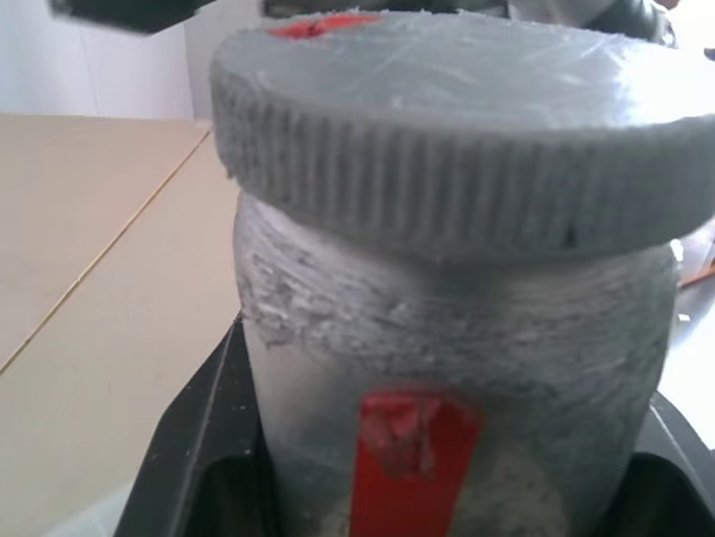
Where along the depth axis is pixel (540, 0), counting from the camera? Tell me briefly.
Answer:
From the lens, pixel (540, 0) is about 25.4 cm away.
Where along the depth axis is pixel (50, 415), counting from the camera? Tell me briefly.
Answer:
From the lens, pixel (50, 415) is about 29.5 cm away.
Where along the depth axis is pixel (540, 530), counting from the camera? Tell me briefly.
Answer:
From the lens, pixel (540, 530) is about 6.0 cm away.
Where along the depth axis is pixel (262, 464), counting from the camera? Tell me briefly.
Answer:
From the lens, pixel (262, 464) is about 6.1 cm away.
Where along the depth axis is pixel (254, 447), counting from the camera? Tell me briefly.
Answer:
From the lens, pixel (254, 447) is about 6.0 cm away.
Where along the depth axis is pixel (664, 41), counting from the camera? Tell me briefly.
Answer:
From the lens, pixel (664, 41) is about 27.8 cm away.
